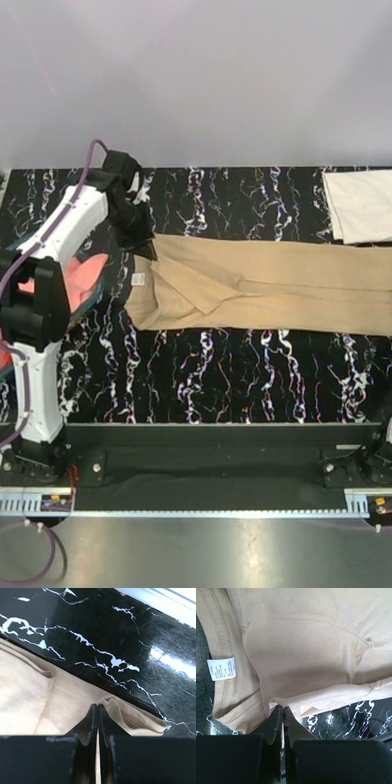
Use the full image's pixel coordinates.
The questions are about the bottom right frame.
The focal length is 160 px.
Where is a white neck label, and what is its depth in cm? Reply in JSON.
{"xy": [222, 669], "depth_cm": 19.9}
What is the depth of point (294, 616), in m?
0.201
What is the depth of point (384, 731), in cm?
53.8
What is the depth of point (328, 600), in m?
0.203
